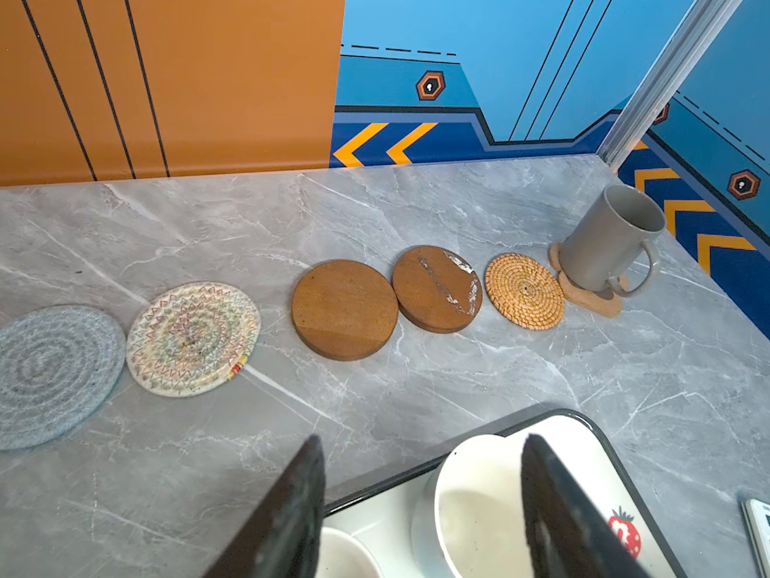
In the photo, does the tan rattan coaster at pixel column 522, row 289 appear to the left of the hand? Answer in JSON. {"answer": false}
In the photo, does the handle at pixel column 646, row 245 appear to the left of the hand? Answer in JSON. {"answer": false}
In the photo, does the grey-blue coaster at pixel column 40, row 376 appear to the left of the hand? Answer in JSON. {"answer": true}
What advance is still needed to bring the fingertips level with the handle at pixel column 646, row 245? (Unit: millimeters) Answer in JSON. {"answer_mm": 332}
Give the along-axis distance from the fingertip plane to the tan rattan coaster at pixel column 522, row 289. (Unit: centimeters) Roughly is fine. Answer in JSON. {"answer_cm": 35}
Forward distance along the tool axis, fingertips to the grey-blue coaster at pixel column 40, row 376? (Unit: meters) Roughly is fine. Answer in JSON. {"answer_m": 0.17}
